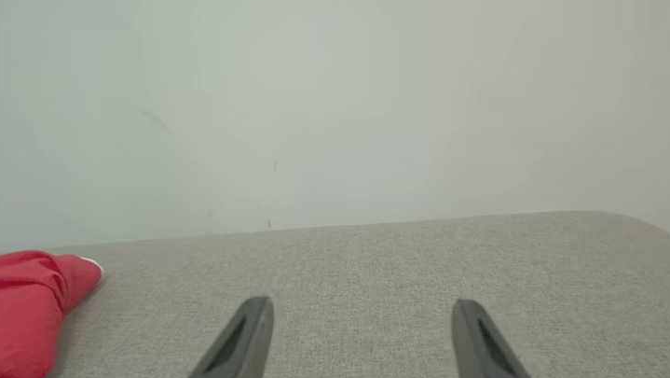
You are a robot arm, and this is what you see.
the spot at pixel column 228, row 9 depth estimate ... 0.63 metres.
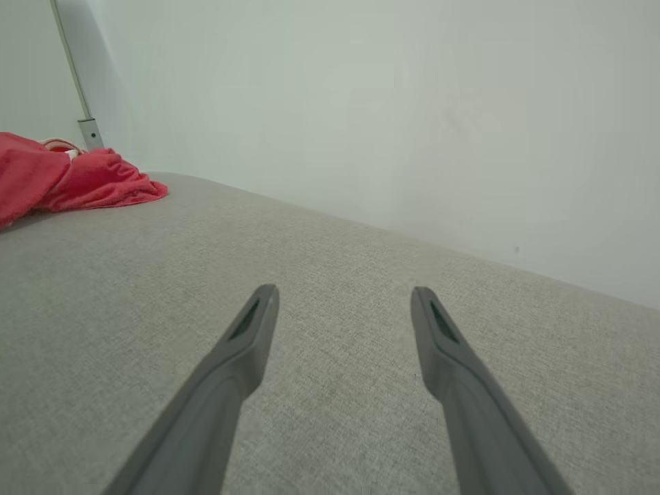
the spot at pixel column 441, row 282 depth estimate ... 0.25 metres.
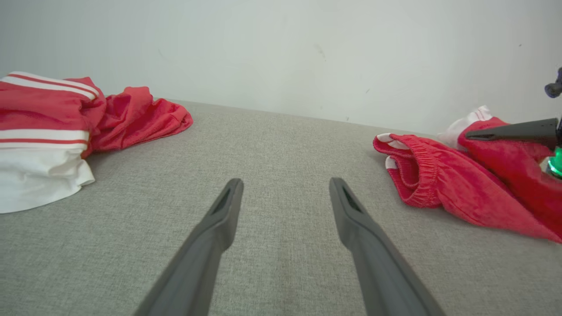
the spot at pixel column 488, row 144 depth estimate ... 0.24 metres.
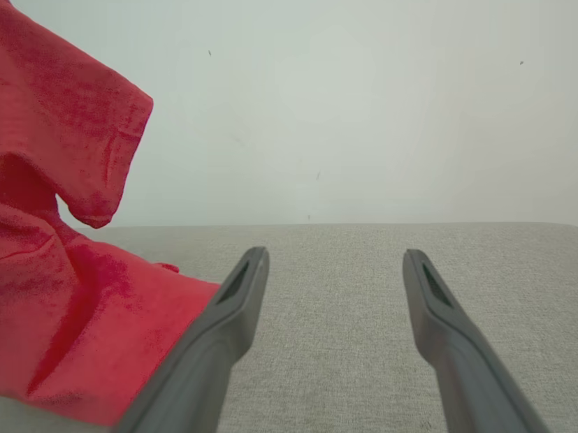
the spot at pixel column 226, row 95 depth estimate ... 0.68 metres.
